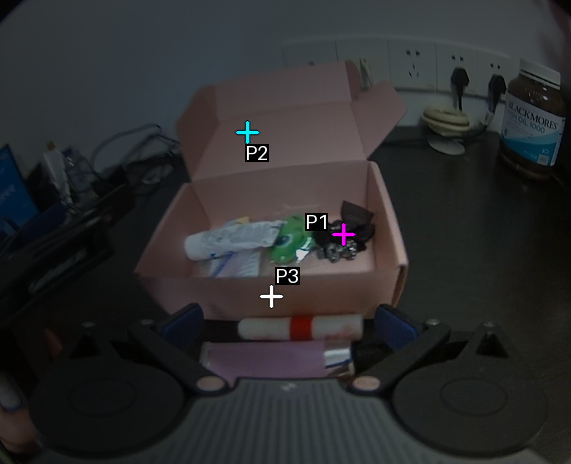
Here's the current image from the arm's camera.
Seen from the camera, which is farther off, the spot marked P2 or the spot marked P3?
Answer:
spot marked P2
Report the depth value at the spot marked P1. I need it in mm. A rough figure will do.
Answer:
205
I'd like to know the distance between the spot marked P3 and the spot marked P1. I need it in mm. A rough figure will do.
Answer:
80
